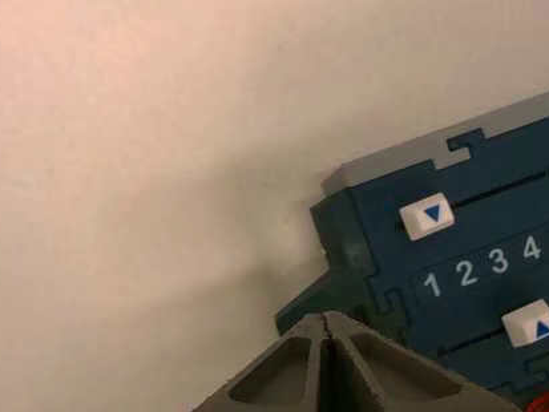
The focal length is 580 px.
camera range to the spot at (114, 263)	320 mm
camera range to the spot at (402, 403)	85 mm
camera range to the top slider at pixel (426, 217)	225 mm
